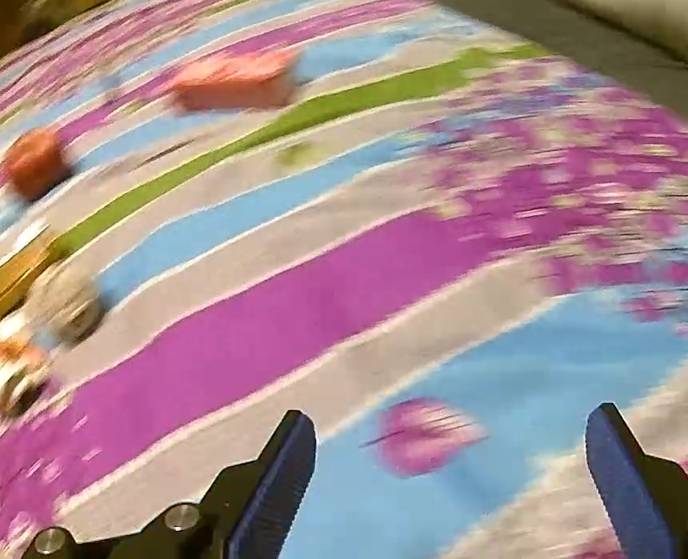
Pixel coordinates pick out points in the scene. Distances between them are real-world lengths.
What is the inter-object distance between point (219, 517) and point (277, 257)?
9.50 inches

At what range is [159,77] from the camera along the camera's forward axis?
562 mm

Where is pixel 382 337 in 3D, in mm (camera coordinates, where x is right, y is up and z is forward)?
(20, -31, 259)

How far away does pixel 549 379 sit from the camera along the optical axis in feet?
0.744

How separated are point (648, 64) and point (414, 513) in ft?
1.685

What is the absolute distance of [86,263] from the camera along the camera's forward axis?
35.3 centimetres

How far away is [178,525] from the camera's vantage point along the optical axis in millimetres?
77

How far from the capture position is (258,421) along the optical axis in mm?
237

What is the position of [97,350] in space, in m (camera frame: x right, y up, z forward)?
(-0.164, -0.043, 0.291)

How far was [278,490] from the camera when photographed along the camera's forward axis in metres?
0.094

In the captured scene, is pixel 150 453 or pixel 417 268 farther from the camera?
pixel 417 268

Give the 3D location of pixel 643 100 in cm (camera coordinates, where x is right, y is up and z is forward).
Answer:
(27.5, 17.7, 38.0)

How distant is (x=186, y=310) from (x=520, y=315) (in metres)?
0.200

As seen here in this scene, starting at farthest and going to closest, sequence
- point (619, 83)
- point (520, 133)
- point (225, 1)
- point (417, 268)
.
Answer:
point (225, 1)
point (619, 83)
point (520, 133)
point (417, 268)

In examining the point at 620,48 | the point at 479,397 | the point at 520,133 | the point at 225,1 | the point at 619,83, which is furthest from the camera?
the point at 225,1

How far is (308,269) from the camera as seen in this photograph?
0.303 meters

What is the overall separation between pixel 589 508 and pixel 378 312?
15.1 cm

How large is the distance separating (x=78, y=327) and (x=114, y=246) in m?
0.084

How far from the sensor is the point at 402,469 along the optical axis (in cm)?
20.8

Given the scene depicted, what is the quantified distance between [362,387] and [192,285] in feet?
0.453

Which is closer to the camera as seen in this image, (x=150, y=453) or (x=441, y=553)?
(x=441, y=553)

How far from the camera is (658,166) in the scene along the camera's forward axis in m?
0.318

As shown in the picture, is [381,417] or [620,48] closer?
[381,417]
